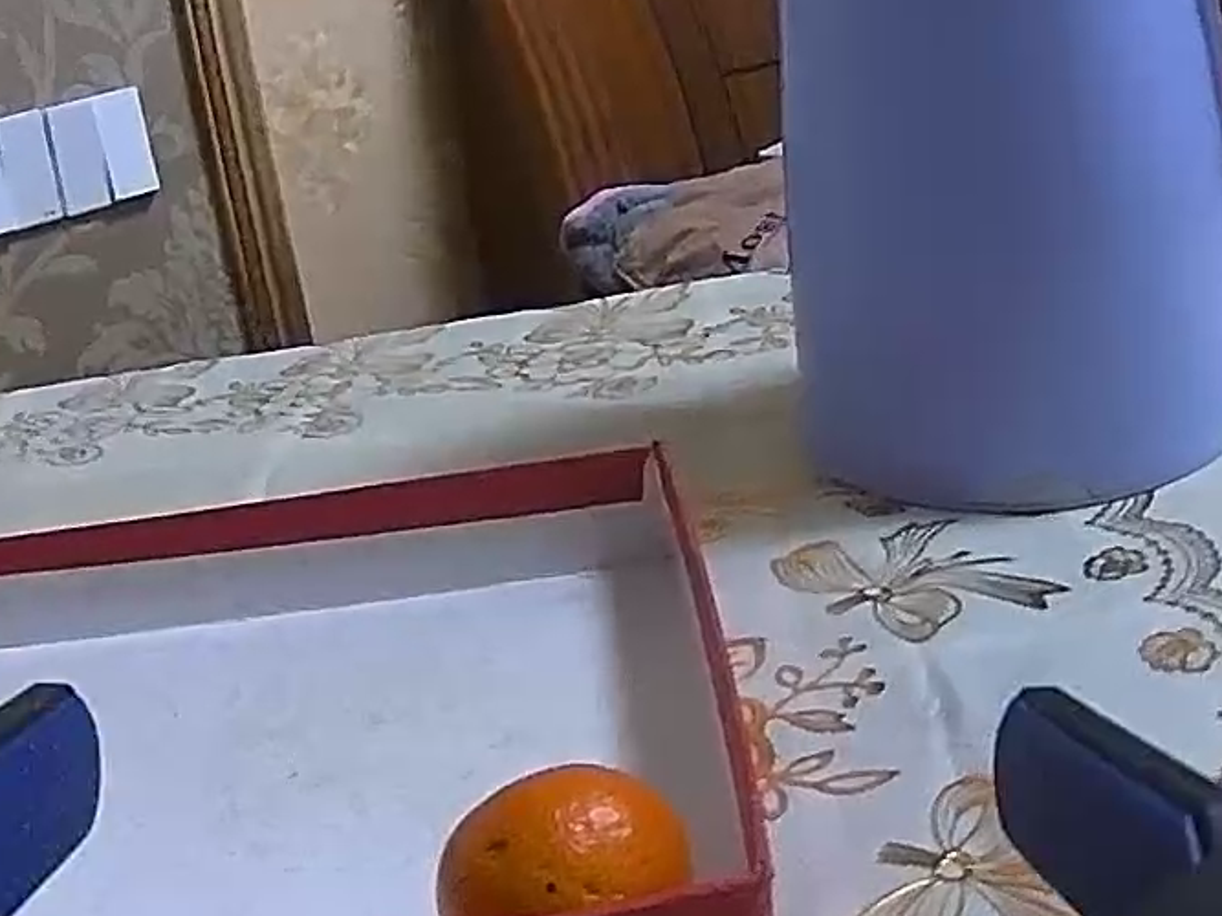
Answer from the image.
Is the orange or the kettle the nearer one?
The orange, it seems.
Whats the length of the orange
Approximately 4.1 centimetres.
